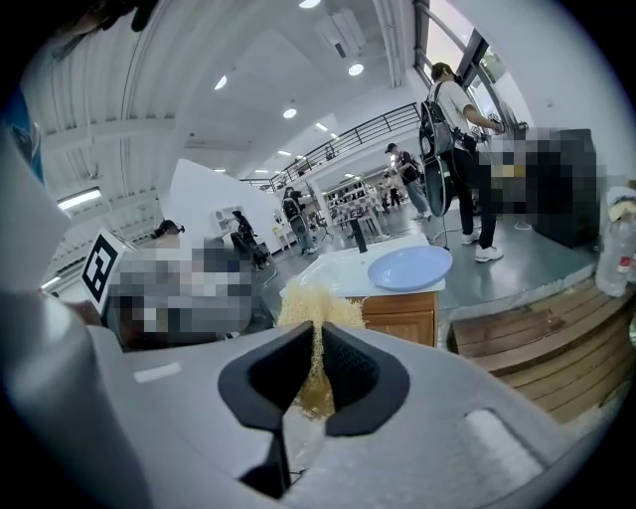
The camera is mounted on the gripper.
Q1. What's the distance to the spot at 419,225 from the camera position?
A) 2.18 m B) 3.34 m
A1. A) 2.18 m

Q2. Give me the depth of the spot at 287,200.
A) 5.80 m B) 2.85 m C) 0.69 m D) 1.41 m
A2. B) 2.85 m

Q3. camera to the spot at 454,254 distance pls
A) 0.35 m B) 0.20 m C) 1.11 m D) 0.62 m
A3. C) 1.11 m

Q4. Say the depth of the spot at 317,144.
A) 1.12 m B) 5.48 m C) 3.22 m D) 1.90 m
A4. B) 5.48 m

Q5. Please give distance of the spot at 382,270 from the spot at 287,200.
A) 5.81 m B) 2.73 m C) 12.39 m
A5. B) 2.73 m

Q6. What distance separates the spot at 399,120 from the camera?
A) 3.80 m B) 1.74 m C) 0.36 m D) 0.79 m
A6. A) 3.80 m

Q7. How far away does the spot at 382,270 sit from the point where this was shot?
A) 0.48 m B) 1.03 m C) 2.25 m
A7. A) 0.48 m

